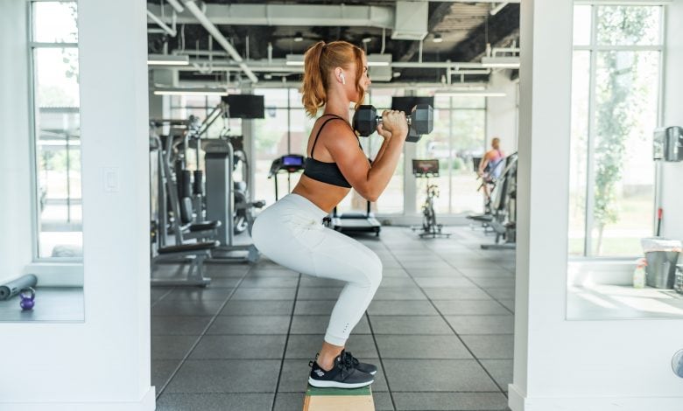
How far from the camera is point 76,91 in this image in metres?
2.75

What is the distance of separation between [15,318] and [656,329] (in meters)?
2.79

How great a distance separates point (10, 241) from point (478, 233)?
32.3ft

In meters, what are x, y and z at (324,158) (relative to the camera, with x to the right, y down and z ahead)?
(-0.06, -0.17, 2.34)

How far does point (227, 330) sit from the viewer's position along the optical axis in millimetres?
4453

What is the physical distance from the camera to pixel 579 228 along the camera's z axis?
2873 mm

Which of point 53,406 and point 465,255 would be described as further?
point 465,255

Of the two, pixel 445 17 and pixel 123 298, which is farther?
pixel 445 17

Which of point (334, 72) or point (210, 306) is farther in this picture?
point (210, 306)

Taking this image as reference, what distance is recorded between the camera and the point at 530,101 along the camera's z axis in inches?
108

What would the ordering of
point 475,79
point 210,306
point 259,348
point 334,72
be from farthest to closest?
point 475,79, point 210,306, point 259,348, point 334,72

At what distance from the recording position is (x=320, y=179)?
7.72ft

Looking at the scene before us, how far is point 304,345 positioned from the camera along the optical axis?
4035 millimetres

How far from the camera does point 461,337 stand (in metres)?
4.26

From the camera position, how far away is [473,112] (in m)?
15.0

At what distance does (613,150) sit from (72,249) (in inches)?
102

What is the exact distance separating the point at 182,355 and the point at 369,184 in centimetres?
216

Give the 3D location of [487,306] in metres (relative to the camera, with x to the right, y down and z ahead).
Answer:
(1.21, 0.84, 5.25)

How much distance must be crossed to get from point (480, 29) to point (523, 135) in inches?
345

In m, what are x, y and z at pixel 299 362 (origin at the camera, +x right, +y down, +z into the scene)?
(-0.25, 0.91, 3.67)

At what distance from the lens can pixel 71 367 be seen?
2723mm

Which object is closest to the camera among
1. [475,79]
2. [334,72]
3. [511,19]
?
[334,72]

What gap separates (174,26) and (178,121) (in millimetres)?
1485
